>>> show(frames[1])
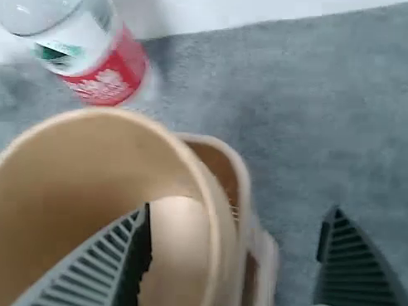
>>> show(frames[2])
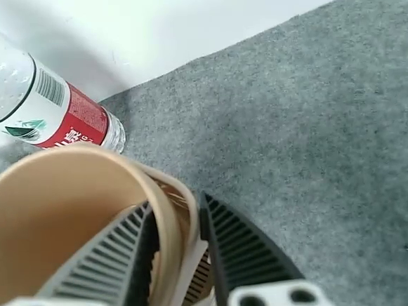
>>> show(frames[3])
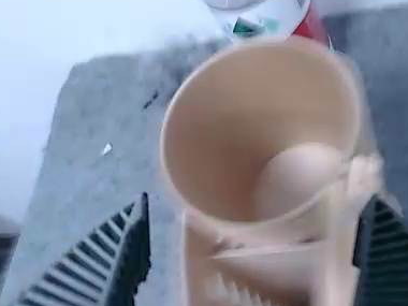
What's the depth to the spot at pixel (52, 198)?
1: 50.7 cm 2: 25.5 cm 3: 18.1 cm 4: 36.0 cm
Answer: 4
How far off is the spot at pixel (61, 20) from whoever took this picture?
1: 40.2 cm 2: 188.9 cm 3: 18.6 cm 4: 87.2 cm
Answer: 1
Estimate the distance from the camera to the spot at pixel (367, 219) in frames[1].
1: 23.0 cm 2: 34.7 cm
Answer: 1
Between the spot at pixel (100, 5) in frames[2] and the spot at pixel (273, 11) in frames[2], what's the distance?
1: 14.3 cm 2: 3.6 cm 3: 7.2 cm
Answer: 1
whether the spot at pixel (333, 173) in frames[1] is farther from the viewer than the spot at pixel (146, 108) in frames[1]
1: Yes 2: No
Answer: 2
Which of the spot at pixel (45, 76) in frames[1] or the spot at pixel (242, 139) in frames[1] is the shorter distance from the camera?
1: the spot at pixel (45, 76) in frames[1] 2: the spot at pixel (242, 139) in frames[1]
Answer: 2
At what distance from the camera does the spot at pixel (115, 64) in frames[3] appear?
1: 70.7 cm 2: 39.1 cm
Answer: 2
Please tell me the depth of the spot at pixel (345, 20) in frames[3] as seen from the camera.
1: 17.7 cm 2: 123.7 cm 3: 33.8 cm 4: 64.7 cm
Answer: 3
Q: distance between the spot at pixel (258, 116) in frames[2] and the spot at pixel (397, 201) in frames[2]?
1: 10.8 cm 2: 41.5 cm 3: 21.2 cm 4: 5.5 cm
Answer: 1
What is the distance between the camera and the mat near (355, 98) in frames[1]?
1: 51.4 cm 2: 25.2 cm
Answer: 2
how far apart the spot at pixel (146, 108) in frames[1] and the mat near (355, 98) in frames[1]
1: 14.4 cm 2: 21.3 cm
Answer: 1
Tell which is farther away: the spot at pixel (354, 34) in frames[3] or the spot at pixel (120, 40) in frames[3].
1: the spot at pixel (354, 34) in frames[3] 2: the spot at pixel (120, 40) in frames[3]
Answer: 2
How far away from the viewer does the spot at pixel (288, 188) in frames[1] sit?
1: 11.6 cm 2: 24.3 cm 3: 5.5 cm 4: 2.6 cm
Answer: 2
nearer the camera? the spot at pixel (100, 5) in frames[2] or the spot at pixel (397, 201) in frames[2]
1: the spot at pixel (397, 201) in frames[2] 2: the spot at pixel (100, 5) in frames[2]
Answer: 1
